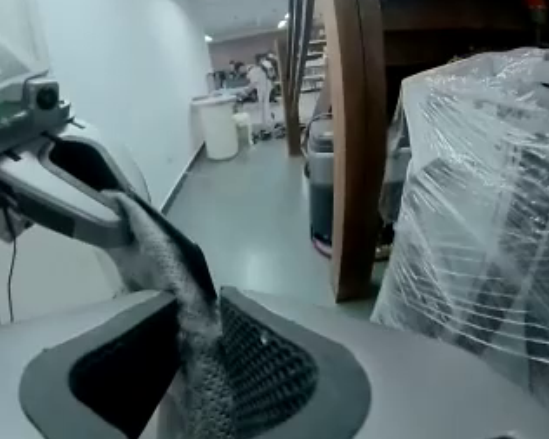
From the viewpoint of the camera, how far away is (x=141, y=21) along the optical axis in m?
1.67

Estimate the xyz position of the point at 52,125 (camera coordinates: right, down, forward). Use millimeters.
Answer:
(-165, -66, 142)

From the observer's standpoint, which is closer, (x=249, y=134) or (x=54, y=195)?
(x=54, y=195)

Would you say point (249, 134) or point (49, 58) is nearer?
point (49, 58)

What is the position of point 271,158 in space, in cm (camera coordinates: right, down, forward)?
(-1.5, -70.8, 307.4)

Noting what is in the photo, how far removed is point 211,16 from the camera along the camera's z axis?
3.23 metres

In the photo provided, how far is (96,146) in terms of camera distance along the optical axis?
158 millimetres

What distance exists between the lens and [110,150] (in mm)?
164

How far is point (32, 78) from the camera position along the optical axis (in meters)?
0.12

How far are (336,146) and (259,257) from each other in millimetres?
897

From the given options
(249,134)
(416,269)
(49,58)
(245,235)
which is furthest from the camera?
(249,134)

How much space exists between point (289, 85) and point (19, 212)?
276.1cm

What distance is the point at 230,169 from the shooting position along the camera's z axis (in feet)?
9.53

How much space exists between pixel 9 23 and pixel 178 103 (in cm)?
218.7

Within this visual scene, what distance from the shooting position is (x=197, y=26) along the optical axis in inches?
126.53

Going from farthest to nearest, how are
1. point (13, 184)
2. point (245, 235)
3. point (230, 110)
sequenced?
point (230, 110) > point (245, 235) > point (13, 184)

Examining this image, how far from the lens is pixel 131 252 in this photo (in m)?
0.14

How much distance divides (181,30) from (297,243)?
3.16 meters

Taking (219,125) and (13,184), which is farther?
(219,125)

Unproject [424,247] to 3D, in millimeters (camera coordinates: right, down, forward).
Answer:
(282, 58, 498)

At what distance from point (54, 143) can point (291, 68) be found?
96.99 inches

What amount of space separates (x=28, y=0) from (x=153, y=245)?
4.497ft

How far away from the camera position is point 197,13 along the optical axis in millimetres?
3180
